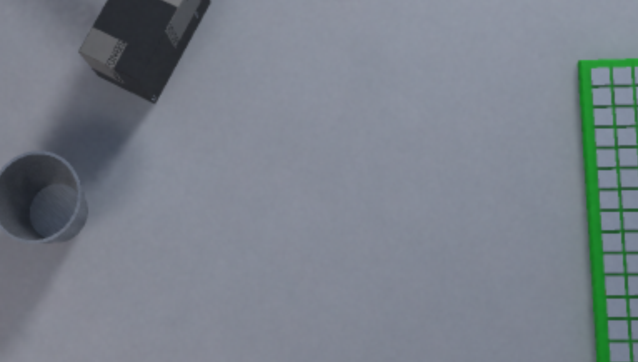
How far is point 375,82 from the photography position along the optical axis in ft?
3.842

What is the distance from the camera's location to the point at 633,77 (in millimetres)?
1142

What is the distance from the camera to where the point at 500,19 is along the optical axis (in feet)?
3.858

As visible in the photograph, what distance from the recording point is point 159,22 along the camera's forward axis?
1.113 metres

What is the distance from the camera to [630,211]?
111.7 cm
